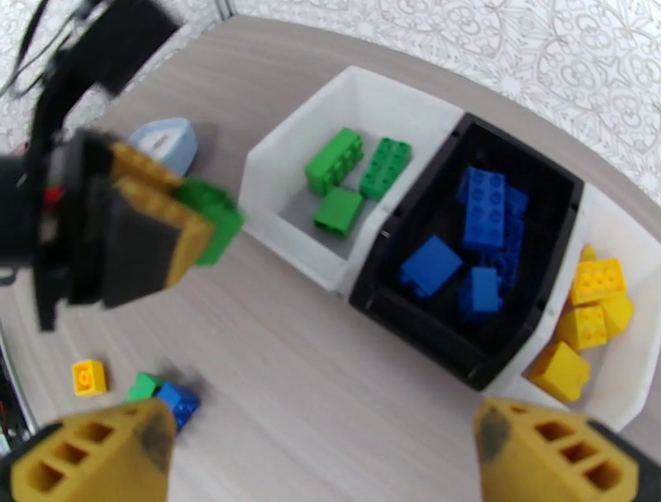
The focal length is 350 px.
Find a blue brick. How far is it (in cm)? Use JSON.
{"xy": [428, 269], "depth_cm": 24.9}
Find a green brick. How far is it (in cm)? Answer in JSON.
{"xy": [391, 158], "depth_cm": 31.0}
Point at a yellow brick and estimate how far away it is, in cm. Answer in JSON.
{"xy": [582, 326], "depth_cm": 20.4}
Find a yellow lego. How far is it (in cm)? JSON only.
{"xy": [87, 371], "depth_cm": 26.2}
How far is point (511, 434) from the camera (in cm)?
7.0
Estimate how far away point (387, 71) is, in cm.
40.8
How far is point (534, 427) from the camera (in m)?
0.069
